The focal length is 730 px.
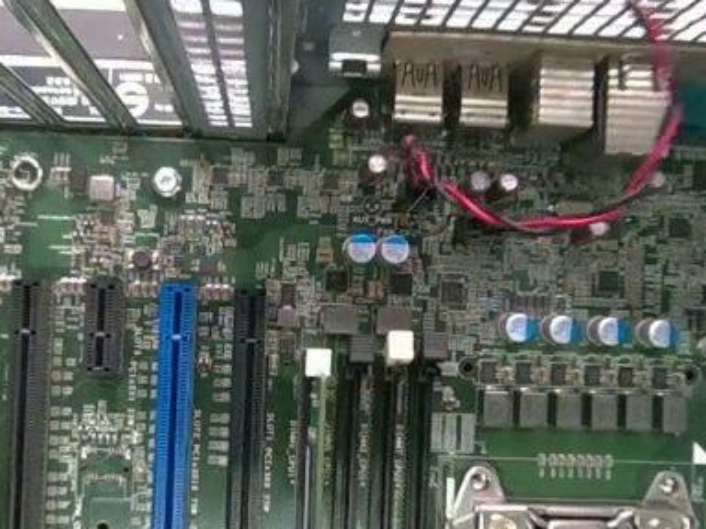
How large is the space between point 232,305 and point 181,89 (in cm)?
6.7

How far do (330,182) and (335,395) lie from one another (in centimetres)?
6.1

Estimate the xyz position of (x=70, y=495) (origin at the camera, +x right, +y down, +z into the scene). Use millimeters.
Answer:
(-80, 65, 197)

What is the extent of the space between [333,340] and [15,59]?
0.11 metres

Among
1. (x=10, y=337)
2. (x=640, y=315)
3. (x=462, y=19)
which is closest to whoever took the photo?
(x=462, y=19)

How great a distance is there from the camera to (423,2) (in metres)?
0.17

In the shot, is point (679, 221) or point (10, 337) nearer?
point (10, 337)

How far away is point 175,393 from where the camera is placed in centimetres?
19.5

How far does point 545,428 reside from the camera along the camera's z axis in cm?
21.4

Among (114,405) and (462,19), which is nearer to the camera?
(462,19)

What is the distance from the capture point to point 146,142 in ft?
0.68

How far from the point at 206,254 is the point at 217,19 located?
0.09 m

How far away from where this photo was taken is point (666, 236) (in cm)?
22.2

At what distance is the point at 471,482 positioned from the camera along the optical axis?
210 mm

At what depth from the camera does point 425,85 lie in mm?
199

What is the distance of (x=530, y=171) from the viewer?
21.8cm

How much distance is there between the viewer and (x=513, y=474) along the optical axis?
21.2cm

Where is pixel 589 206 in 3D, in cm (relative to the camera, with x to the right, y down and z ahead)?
(6.9, -1.7, 21.8)

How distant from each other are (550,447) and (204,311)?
10.8 centimetres

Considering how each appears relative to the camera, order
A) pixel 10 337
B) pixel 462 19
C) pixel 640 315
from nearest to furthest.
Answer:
pixel 462 19 < pixel 10 337 < pixel 640 315

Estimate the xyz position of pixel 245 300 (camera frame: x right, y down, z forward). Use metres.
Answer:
(-0.030, 0.010, 0.200)
